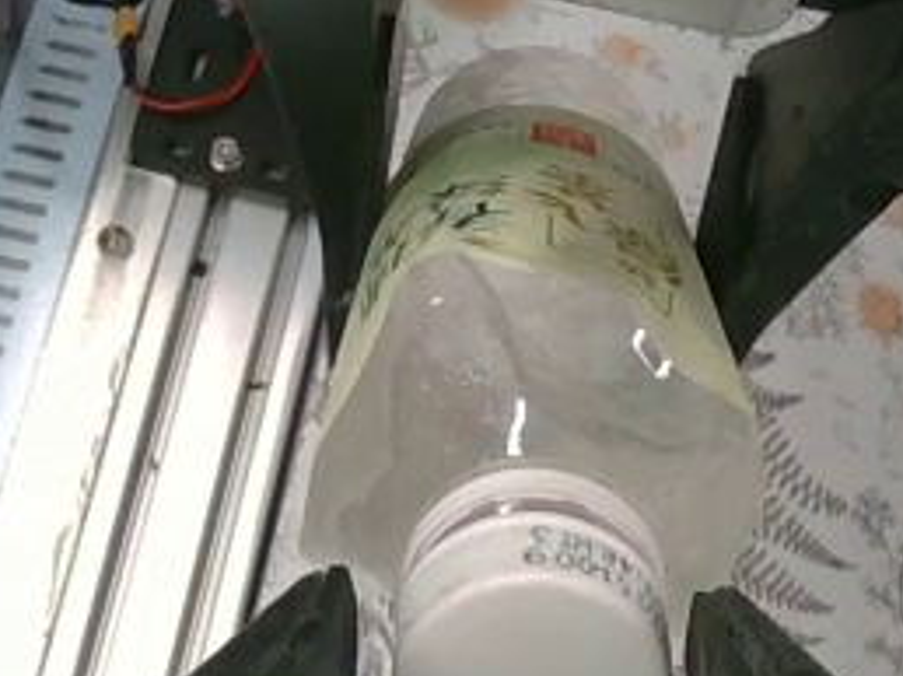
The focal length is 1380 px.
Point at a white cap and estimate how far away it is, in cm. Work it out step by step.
Location: (533, 618)
Endpoints: (397, 632), (666, 632)
Apparent size = 666 - 397 = 269 px
True size ≈ 2.8 cm
Distance = focal length * true size / apparent size = 1380 * 2.8 / 269 = 14.4 cm
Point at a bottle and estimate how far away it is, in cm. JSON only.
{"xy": [540, 457], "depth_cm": 15.9}
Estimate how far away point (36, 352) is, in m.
0.484
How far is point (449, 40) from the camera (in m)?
0.545
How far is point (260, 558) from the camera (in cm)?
48.0
